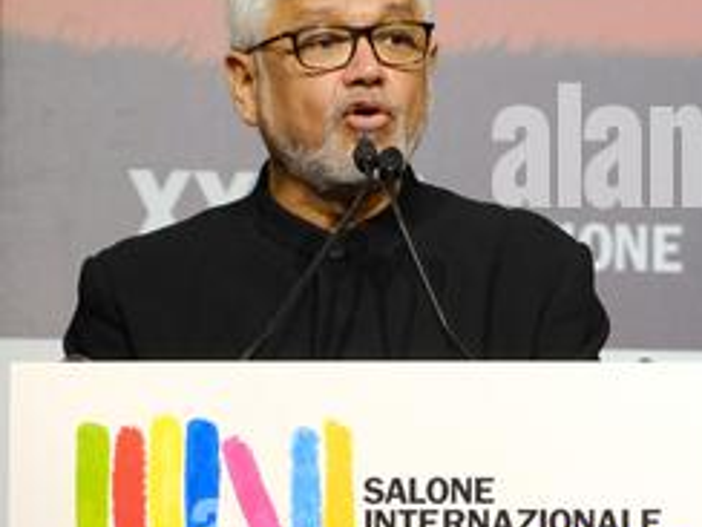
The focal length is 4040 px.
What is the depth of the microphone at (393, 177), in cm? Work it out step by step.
Edges: (359, 140), (474, 358)
Physical size across the line of sight ~ 32.7 cm
Size in the image = sqrt((474 - 359)**2 + (358 - 140)**2) = 246 px
Depth = focal length * physical size / size in the image = 4040 * 32.7 / 246 = 537.0 cm
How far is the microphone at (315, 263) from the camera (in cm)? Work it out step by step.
Edges: (374, 143), (254, 359)
Physical size across the line of sight ~ 33.5 cm
Size in the image = sqrt((374 - 254)**2 + (359 - 143)**2) = 247 px
Depth = focal length * physical size / size in the image = 4040 * 33.5 / 247 = 547.9 cm
